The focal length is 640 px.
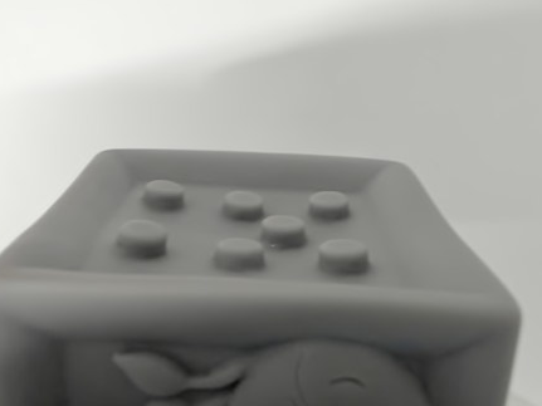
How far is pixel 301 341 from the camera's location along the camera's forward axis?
71 mm

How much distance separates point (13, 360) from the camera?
7.1 centimetres

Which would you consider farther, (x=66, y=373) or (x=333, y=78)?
(x=333, y=78)

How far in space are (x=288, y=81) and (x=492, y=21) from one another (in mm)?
58

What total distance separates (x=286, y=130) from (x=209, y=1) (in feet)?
0.137

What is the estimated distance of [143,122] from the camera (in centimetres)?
18.2

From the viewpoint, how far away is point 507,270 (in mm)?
199

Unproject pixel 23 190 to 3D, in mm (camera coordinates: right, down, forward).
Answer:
(-73, -4, 188)

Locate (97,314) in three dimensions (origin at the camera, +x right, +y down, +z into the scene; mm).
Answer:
(-19, 12, 69)

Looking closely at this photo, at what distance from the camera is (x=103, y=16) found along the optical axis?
17.2 centimetres

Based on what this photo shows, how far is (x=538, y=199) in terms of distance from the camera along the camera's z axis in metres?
0.192

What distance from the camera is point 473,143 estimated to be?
186 mm

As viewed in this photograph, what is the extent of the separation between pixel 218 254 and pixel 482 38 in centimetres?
12.9

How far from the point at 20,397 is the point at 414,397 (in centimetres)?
4.4

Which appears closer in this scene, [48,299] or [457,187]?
[48,299]

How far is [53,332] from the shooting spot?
69 millimetres

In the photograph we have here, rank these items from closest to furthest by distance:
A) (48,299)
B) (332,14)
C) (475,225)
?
1. (48,299)
2. (332,14)
3. (475,225)

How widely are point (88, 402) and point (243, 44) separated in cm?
12.3

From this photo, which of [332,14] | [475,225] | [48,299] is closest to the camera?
[48,299]

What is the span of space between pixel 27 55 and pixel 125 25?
0.095 ft

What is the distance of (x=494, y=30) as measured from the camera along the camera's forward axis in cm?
17.6

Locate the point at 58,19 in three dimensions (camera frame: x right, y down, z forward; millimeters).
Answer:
(-58, -50, 172)

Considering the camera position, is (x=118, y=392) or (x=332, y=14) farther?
(x=332, y=14)
